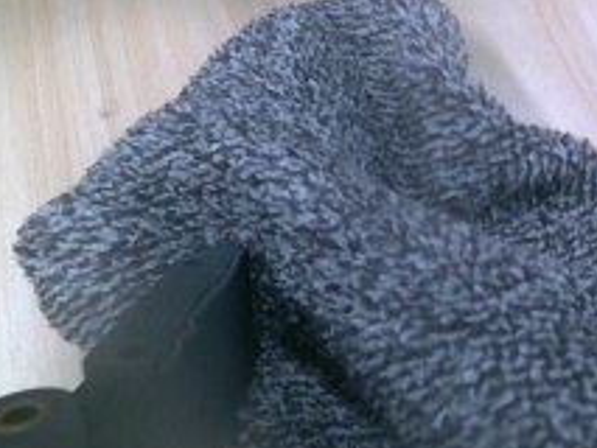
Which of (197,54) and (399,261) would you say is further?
(197,54)

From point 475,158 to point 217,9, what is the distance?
105 mm

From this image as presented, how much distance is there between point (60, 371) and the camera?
0.430ft

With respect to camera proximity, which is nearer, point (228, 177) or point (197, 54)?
point (228, 177)

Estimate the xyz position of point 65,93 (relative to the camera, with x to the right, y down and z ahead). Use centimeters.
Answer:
(-6.1, -3.5, 17.8)

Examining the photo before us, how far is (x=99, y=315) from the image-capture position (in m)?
0.10

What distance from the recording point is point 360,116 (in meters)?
0.12

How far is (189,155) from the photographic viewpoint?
102 millimetres

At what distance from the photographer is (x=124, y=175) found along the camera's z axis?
0.10m

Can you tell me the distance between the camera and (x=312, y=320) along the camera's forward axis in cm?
8.9

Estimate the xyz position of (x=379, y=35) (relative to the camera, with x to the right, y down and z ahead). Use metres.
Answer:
(0.016, -0.037, 0.120)

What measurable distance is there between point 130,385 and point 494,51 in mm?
121

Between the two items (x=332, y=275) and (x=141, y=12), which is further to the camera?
(x=141, y=12)

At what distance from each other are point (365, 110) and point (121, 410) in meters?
0.07

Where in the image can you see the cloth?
(449, 329)

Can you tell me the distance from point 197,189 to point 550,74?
92 millimetres

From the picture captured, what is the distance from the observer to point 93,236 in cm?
10.2

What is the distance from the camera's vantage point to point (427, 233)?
0.09 metres
